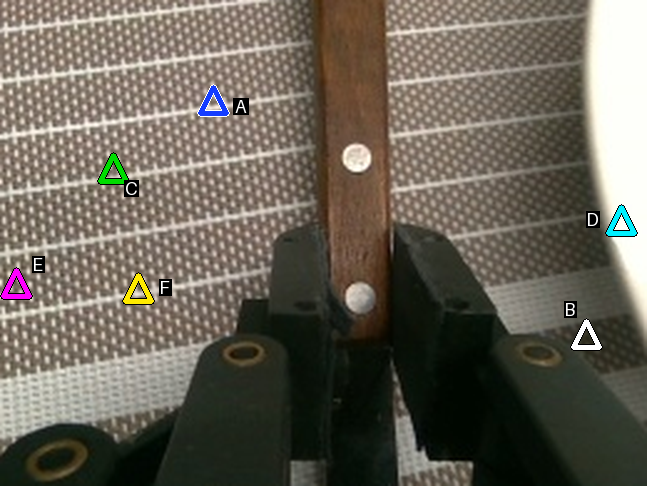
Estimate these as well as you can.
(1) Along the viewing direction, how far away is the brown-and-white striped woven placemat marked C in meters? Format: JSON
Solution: {"estimate_m": 0.116}
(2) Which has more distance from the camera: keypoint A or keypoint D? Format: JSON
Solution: {"estimate": "keypoint A"}
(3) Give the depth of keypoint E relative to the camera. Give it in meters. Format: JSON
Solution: {"estimate_m": 0.107}
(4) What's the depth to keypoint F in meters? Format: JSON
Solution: {"estimate_m": 0.110}
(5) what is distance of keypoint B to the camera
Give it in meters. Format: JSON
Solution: {"estimate_m": 0.118}
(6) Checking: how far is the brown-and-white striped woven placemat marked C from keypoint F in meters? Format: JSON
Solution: {"estimate_m": 0.027}
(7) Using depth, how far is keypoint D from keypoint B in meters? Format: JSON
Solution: {"estimate_m": 0.040}
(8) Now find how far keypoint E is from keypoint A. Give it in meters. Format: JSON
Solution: {"estimate_m": 0.057}
